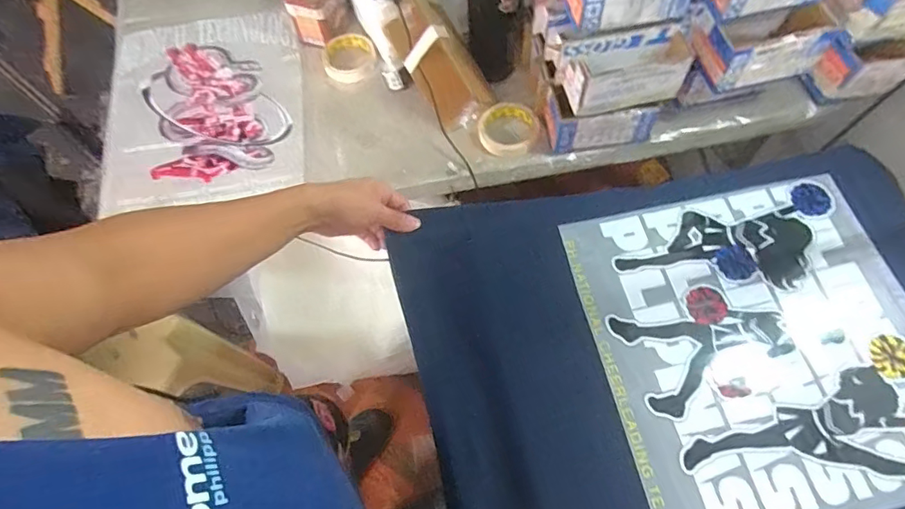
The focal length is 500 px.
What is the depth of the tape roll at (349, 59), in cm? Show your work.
Edge pixels: (322, 59), (377, 59)
Physical size ≈ 9.8 cm
Size in the image = 377 - 322 = 55 px
Distance = focal length · physical size / size in the image = 500 · 9.8 / 55 = 89.1 cm
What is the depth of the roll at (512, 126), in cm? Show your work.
Edge pixels: (476, 129), (540, 129)
Physical size ≈ 10.4 cm
Size in the image = 540 - 476 = 64 px
Distance = focal length · physical size / size in the image = 500 · 10.4 / 64 = 81.2 cm
